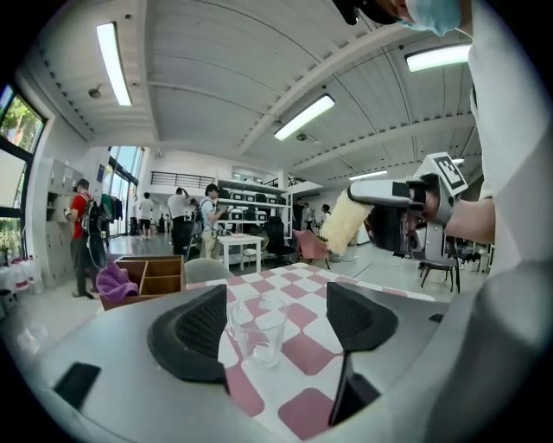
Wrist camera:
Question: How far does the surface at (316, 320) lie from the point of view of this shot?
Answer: 0.26 m.

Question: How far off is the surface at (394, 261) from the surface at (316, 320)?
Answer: 4.00 m.

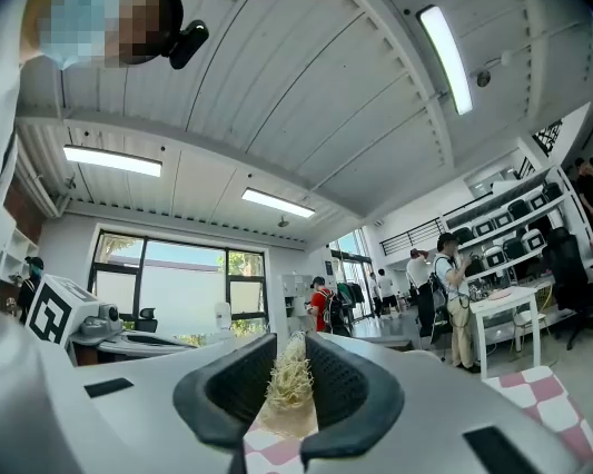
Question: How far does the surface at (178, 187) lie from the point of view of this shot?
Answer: 2.16 m.

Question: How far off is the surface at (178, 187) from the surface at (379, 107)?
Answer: 2.83 m.

